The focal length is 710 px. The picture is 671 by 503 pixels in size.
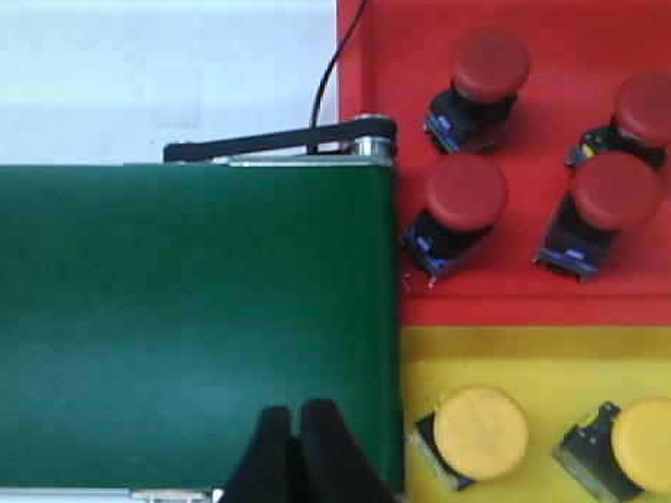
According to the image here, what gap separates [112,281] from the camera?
1.028 ft

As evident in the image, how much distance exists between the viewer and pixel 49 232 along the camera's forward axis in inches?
12.58

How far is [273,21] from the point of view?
0.450 metres

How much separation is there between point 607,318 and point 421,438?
4.25 inches

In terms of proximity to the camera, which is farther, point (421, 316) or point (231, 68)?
point (231, 68)

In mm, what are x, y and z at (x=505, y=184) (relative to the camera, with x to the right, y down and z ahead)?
(76, -30, 329)

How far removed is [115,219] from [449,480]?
0.197 meters

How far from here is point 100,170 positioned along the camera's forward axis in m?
0.331

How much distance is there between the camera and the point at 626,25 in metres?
0.456

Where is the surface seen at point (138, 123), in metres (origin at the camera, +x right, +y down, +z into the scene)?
(-0.117, -0.075, 0.418)

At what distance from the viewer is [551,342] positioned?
36.8 centimetres

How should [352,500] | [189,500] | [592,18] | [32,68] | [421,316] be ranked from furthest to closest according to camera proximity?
1. [592,18]
2. [32,68]
3. [421,316]
4. [189,500]
5. [352,500]

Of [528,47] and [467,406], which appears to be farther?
[528,47]

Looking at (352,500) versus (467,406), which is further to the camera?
(467,406)

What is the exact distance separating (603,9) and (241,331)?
31.6 centimetres

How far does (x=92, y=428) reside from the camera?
0.955 ft

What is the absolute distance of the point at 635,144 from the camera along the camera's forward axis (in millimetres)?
352

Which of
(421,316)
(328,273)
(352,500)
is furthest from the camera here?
(421,316)

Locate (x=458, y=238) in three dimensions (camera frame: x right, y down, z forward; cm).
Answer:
(6.0, -0.6, 35.4)

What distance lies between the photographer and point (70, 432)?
290mm

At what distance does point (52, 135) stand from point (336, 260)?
0.204 m

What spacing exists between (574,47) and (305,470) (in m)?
0.417

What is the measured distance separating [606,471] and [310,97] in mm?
255
